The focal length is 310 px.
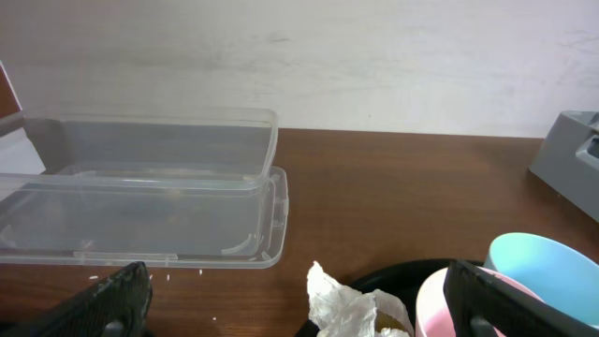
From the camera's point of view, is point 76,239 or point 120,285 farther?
point 76,239

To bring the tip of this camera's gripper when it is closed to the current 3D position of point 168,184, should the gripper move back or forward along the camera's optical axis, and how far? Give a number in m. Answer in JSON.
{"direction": "forward", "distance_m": 0.157}

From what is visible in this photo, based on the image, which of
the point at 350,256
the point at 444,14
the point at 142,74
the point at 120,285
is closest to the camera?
the point at 120,285

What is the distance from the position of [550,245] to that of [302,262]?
0.715 ft

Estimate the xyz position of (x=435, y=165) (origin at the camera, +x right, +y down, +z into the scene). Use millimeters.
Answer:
(232, -7, 522)

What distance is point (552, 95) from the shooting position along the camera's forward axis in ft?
1.952

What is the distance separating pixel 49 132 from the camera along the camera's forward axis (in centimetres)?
40.5

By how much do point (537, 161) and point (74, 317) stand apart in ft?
2.027

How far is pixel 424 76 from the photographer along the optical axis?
57.5 centimetres

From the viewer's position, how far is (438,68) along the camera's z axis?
56.8 centimetres

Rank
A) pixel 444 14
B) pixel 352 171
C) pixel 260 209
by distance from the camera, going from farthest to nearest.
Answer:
pixel 444 14, pixel 352 171, pixel 260 209

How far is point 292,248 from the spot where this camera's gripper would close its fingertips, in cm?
25.4

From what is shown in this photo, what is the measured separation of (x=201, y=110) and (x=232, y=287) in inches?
16.16

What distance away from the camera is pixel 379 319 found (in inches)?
9.29

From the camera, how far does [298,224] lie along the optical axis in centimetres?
37.7

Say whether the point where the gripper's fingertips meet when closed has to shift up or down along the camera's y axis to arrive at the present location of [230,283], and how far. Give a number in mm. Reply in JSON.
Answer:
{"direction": "down", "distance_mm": 78}

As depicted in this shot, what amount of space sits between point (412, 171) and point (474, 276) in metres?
0.439

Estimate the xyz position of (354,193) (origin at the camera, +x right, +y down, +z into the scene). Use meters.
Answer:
(0.077, 0.034, 0.440)

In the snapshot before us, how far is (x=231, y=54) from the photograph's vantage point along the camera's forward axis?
55.4 centimetres

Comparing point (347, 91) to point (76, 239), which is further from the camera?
point (347, 91)

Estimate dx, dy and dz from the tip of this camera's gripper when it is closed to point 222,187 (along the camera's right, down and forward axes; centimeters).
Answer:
(-6.4, -1.9, 15.7)

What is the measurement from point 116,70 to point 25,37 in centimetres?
15.7

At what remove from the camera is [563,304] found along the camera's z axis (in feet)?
0.746

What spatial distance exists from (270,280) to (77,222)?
0.199 meters

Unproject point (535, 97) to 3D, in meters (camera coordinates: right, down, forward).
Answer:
(0.467, -0.143, 0.598)

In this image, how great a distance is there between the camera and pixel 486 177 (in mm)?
492

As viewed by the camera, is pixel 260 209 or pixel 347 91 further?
pixel 347 91
